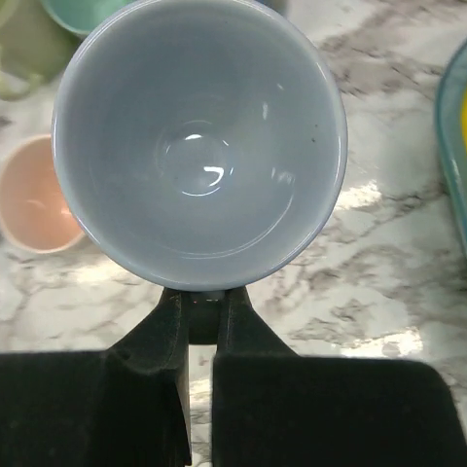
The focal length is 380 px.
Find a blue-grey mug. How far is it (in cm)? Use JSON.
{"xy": [199, 122], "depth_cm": 14.0}
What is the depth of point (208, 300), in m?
0.12
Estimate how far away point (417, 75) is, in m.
0.33
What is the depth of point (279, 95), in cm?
12.0
